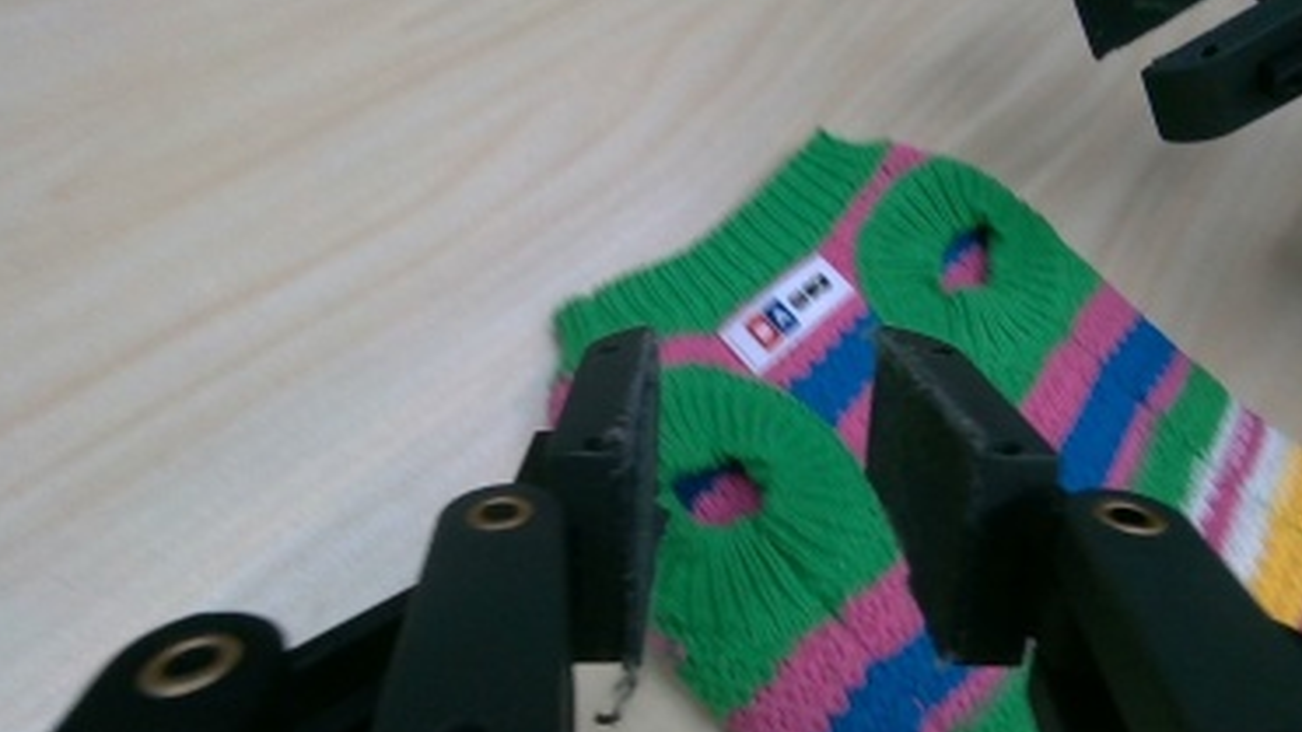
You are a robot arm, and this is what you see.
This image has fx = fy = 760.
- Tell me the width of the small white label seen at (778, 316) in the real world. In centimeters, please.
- 1.4 cm
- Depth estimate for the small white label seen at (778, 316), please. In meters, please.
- The camera is 0.190 m from the small white label seen at (778, 316).
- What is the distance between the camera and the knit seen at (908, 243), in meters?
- The knit seen at (908, 243) sits about 0.215 m away.
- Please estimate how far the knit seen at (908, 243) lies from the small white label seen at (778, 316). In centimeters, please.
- 5.1 cm
